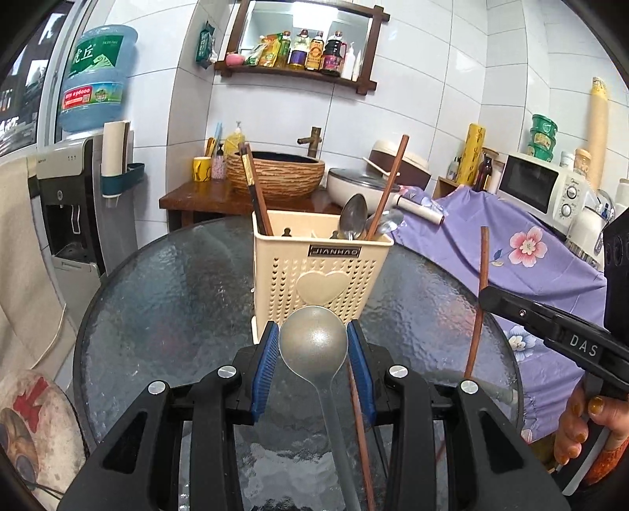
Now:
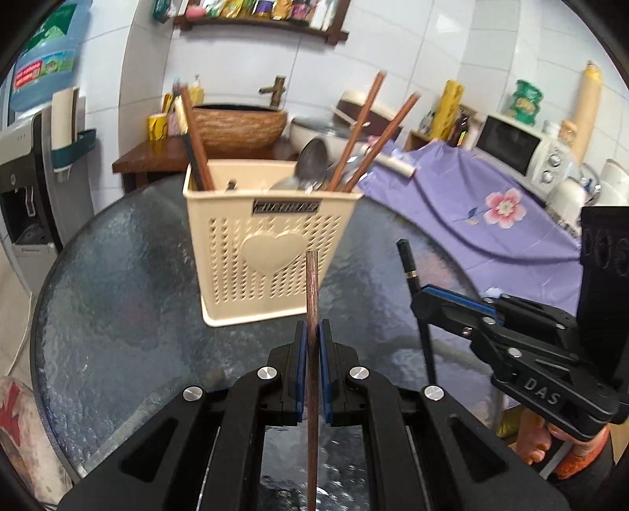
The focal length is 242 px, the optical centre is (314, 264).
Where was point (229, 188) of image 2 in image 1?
[285, 233]
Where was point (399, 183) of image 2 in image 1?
[428, 230]
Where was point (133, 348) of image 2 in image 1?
[186, 362]
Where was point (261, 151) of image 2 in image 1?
[301, 199]
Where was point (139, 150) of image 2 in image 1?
[185, 189]
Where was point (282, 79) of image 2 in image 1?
[318, 129]
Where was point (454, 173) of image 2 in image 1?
[480, 217]
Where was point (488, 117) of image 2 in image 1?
[509, 157]
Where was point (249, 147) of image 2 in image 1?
[289, 196]
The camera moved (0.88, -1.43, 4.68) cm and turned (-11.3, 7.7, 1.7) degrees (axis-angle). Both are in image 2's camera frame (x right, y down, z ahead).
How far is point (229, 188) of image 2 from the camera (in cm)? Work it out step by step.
In image 1: (285, 233)
Lens distortion: too large to triangulate
Depth ≈ 21.3 cm
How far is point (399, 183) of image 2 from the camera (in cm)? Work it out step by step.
In image 1: (428, 230)
Lens distortion: too large to triangulate
Depth ≈ 75.2 cm
